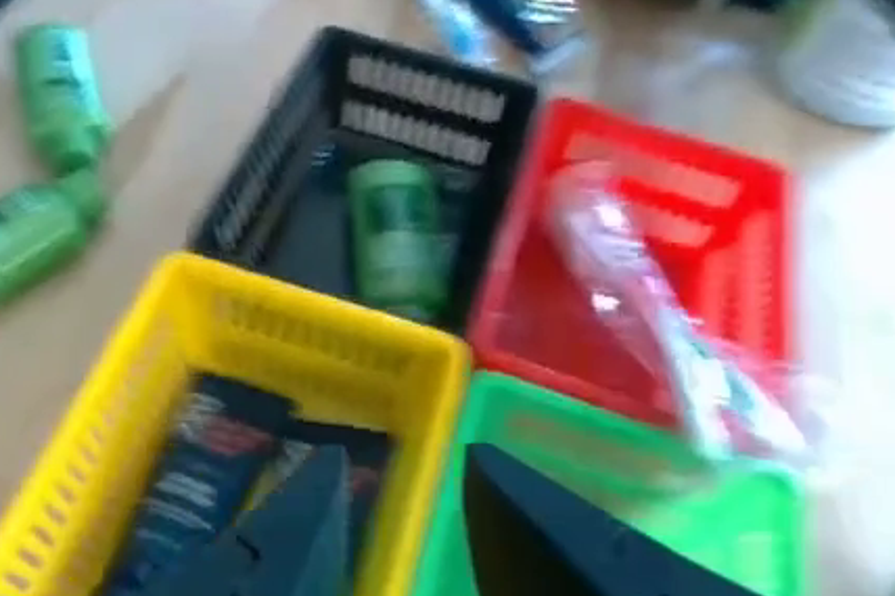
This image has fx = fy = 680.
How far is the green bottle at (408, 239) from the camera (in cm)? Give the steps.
Physical size ≈ 4.6 cm
Endpoints: (353, 243), (451, 237)
Apparent size = √((451 − 353)² + (243 − 237)²) = 98 px
Depth = focal length × physical size / apparent size = 680 × 4.6 / 98 = 31.9 cm
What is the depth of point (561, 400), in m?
0.229
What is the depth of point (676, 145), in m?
0.307
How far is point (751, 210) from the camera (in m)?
0.309
